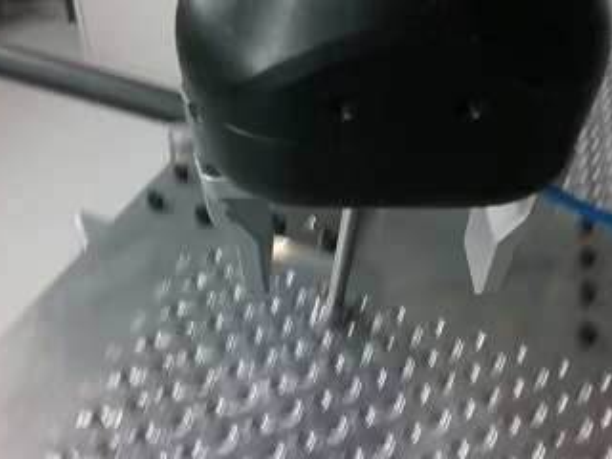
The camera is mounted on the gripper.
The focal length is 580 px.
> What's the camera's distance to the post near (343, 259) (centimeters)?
25.9
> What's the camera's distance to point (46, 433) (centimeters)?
23.0
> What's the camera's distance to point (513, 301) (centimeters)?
30.3
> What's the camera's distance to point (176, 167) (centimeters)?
36.3
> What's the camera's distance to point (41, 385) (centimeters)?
24.5
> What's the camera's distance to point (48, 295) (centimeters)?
28.0
